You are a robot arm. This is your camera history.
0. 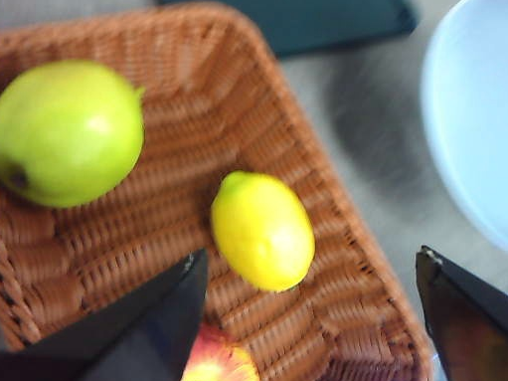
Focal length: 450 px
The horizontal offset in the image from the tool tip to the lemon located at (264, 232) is 0.029 m left.
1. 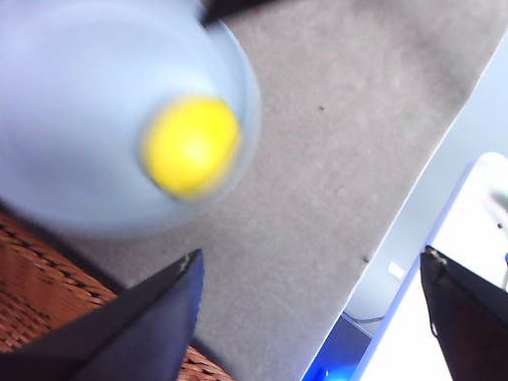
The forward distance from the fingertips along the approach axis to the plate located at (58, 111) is 0.177 m.
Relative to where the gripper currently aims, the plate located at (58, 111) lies 0.167 m left and 0.004 m up.
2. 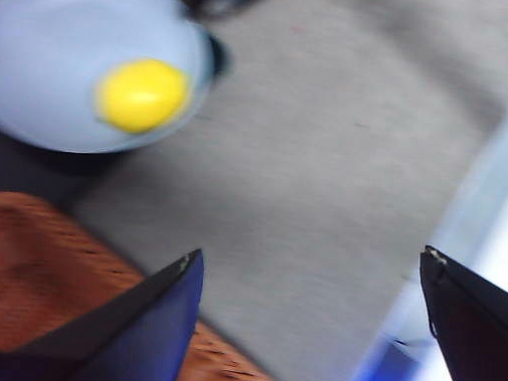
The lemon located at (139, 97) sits 0.386 m from the camera.
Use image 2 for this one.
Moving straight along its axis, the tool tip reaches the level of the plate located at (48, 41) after 0.346 m.
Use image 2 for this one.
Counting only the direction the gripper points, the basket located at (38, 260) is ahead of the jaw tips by 0.190 m.
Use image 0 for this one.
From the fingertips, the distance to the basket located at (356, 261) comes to 0.170 m.
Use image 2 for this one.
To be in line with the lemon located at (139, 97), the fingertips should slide 0.148 m left.
